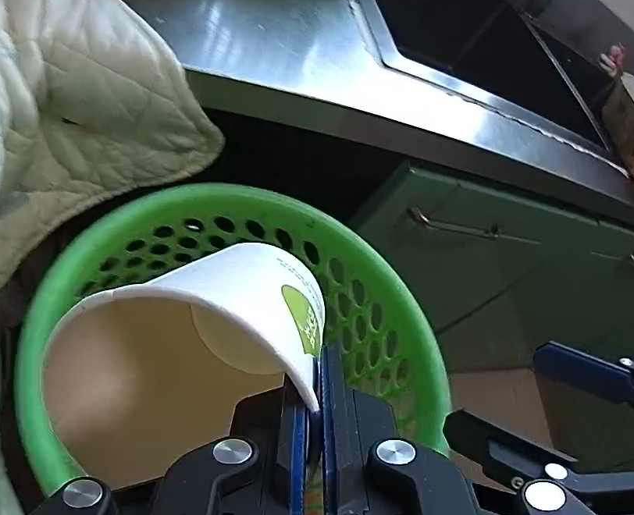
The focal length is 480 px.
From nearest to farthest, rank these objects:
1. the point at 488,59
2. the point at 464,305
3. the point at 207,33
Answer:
1. the point at 207,33
2. the point at 464,305
3. the point at 488,59

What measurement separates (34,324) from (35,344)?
1.1cm

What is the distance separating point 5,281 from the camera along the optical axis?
0.348m

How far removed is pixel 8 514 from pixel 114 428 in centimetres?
21.0

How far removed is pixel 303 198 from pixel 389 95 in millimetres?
132

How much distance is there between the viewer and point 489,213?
0.493 metres

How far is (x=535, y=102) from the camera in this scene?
695mm

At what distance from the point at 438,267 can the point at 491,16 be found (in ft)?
1.728

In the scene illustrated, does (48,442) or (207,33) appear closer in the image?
(48,442)

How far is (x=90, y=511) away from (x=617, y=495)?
0.466 feet

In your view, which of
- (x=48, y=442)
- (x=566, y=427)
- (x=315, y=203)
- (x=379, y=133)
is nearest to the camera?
(x=48, y=442)

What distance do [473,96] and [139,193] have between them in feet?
1.071

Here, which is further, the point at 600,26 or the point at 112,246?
the point at 600,26

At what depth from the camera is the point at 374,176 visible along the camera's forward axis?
17.15 inches

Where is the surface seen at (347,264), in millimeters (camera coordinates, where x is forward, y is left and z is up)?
(356, -22, -5)

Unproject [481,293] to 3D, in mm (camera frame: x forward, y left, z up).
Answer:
(699, -248, -56)

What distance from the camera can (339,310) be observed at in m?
0.378

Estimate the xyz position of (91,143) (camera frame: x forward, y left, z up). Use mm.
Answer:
(330, 171, 85)

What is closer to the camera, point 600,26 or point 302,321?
point 302,321

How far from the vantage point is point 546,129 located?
48.5 cm

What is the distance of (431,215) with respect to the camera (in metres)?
0.476

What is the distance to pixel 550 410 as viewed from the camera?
4.279 ft

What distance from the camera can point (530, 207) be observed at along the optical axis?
19.42 inches
